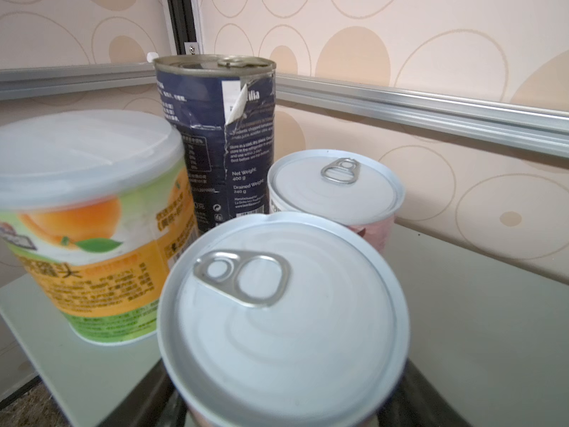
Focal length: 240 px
Which is the more faraway one, the salmon-label can @ <281, 314> or the pink-label can @ <335, 185>?
Answer:
The pink-label can
Find the depth of the taller dark-blue can @ <215, 147>.
Answer:
Approx. 5.6 in
Depth of point <388, 386> from the viewer?
Answer:
Approx. 2.2 in
If you measured straight from the salmon-label can @ <281, 314> to the grey metal table @ <496, 314> with a ruler, what would you get?
Answer:
Approx. 5.8 in
Do you think the peach can @ <70, 222> or the grey metal table @ <496, 314> is closer to the camera?
Answer:
The peach can
